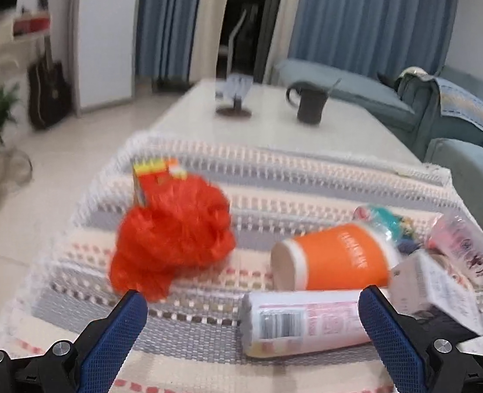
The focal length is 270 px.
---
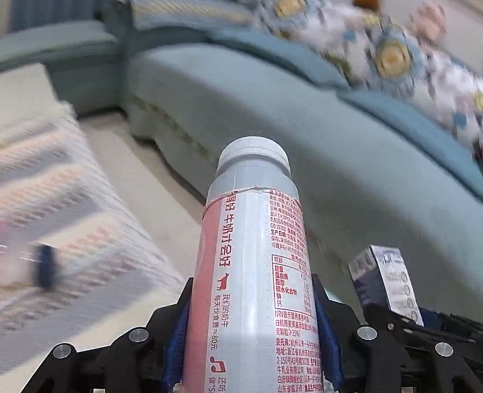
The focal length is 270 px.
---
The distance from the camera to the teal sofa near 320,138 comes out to 586 mm.
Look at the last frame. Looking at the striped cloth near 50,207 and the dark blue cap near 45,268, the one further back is the striped cloth.
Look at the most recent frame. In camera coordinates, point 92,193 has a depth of 292 mm.
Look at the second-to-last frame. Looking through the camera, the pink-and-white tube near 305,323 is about 161 mm away.
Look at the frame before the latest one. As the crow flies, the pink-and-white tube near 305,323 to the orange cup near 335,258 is 74 mm.
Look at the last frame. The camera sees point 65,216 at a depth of 255 mm.
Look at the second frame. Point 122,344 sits 69 mm from the camera.
